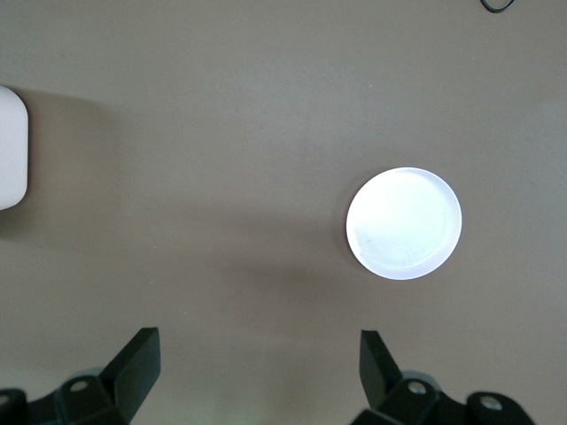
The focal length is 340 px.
<question>Check whether the width of the white plate at pixel <404, 219> is under 5 inches.
(a) Yes (b) No</question>
<answer>(b)</answer>
